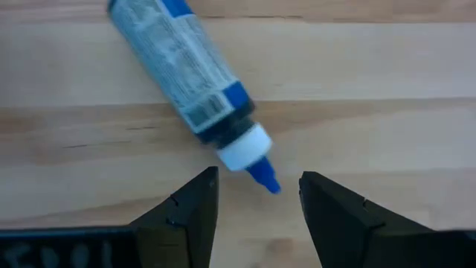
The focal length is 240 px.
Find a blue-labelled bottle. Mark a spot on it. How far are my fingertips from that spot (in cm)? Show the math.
Where the fingertips would meet: at (262, 178), depth: about 11.0 cm
Blue-labelled bottle: at (187, 74), depth: about 10.9 cm
Ahead = object depth - fingertip depth = 10.9 - 11.0 = -0.1 cm
Right of the fingertips: about -3.4 cm
Down from the fingertips: about -4.7 cm
Straight-line distance = sqrt(ahead^2 + right^2 + down^2) = sqrt((-0.1)^2 + (-3.4)^2 + (-4.7)^2) = 5.8 cm
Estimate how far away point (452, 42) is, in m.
0.144
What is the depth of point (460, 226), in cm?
16.8
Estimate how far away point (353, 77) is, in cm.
14.5
